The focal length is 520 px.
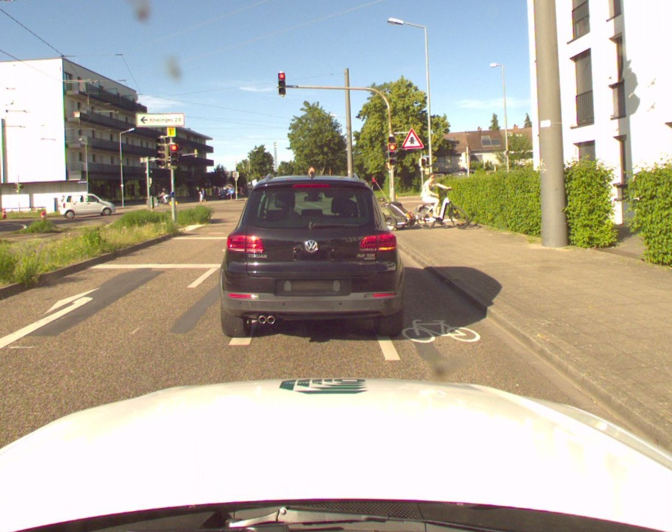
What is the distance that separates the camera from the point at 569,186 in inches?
429

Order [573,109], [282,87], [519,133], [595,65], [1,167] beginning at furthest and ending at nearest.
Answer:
[519,133], [1,167], [282,87], [573,109], [595,65]

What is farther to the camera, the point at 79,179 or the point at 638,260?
the point at 79,179

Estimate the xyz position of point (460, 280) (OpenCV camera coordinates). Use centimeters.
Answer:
(181, 17, 795)

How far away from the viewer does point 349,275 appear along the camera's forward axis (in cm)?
483

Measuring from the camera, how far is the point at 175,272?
948cm

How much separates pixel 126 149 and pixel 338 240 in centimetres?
6887

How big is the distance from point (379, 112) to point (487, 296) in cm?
4511

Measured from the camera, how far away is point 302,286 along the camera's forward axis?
475 centimetres

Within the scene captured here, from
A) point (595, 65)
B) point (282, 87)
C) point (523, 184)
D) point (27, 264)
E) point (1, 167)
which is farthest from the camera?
point (1, 167)

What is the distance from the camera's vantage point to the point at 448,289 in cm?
786

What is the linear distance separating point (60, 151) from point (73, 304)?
5574 cm

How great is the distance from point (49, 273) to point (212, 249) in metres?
4.38

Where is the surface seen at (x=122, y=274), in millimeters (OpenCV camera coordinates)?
(-3796, 123, 9230)

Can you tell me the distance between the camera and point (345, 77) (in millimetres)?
49562

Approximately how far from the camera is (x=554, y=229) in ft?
35.7

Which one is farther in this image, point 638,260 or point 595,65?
point 595,65

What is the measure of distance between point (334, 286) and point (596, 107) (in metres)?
14.4

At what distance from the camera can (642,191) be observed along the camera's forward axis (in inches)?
329

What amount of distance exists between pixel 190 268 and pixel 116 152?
200ft

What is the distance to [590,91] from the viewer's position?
1648 cm

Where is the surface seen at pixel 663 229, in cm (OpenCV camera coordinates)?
(494, -58, 815)

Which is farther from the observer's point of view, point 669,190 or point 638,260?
point 638,260
